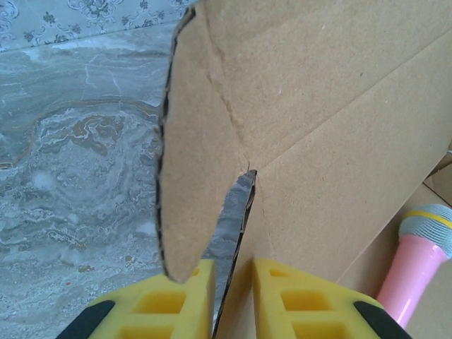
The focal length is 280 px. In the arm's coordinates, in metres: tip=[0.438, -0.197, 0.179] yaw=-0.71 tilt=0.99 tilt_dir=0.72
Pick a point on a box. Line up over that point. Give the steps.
Box: pixel (323, 97)
Going straight down, the gripper lands at: (233, 274)
Gap right in the image: about 0.023 m
Gap up in the image: about 0.051 m
Image right, in the arm's axes = (cos(yaw), sin(yaw)) = (cos(-0.71), sin(-0.71)) = (0.758, -0.652)
Image up, in the arm's axes = (-sin(yaw), cos(yaw)) = (0.652, 0.758)
Move = gap right * image right + gap up * image up = 0.023 * (0.758, -0.652) + 0.051 * (0.652, 0.758) = (0.051, 0.024) m
New position = tip + move = (0.438, -0.197) + (0.051, 0.024) = (0.489, -0.173) m
Distance to move = sqrt(0.051^2 + 0.024^2) = 0.056 m
Lined up before the move (within 0.02 m)? 0.056 >= 0.02, so no
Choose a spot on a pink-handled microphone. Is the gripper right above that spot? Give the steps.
Pink-handled microphone: pixel (424, 247)
Going straight down, the gripper lands at: (233, 274)
Gap right in the image: about 0.191 m
Gap up in the image: about 0.047 m
Image right, in the arm's axes = (cos(yaw), sin(yaw)) = (cos(-0.71), sin(-0.71)) = (0.758, -0.652)
Image up, in the arm's axes = (-sin(yaw), cos(yaw)) = (0.652, 0.758)
Move = gap right * image right + gap up * image up = 0.191 * (0.758, -0.652) + 0.047 * (0.652, 0.758) = (0.175, -0.089) m
New position = tip + move = (0.438, -0.197) + (0.175, -0.089) = (0.613, -0.286) m
Distance to move = sqrt(0.175^2 + (-0.089)^2) = 0.196 m
Lined up (within 0.02 m)? 0.196 >= 0.02, so no
